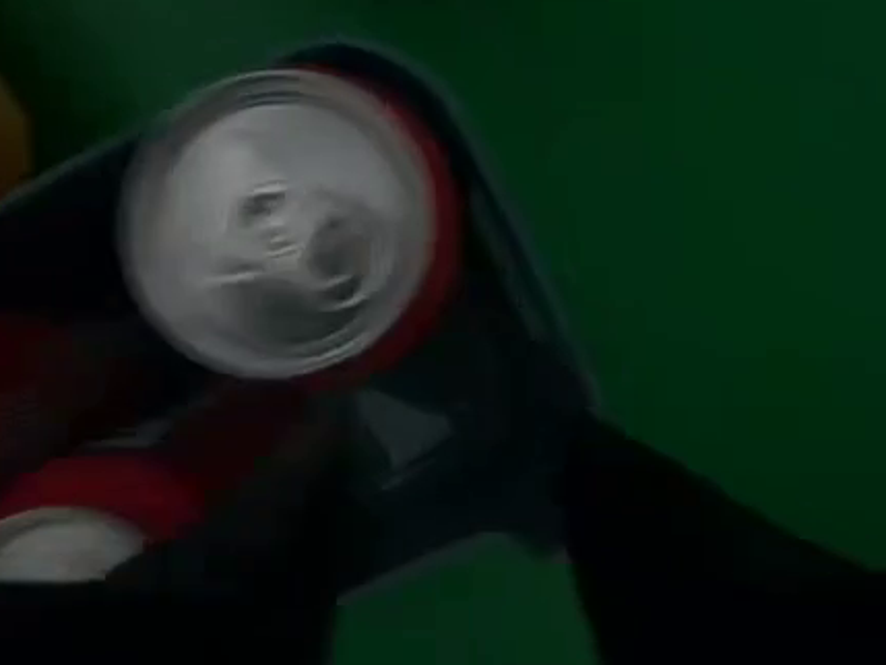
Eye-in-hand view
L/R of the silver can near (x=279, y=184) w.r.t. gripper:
Left.
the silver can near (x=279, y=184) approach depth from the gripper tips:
0.026 meters.
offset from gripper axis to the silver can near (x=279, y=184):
0.027 meters left and 0.036 meters up.
